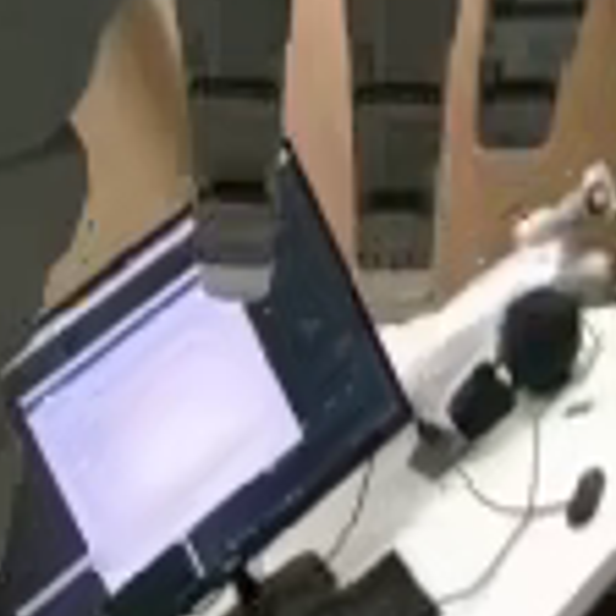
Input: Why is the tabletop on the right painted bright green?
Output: The tabletop on the right isn't green; it's white.
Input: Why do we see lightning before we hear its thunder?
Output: Light travels through air far faster than sound does, so the flash reaches us first.
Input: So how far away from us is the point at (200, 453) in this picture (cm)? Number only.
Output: 93.8
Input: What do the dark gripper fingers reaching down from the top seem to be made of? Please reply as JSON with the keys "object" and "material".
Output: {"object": "gripper fingers", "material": "plastic or rubber"}
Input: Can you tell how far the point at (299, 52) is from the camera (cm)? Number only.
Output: 269.2
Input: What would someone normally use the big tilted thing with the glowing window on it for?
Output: Displaying computer output
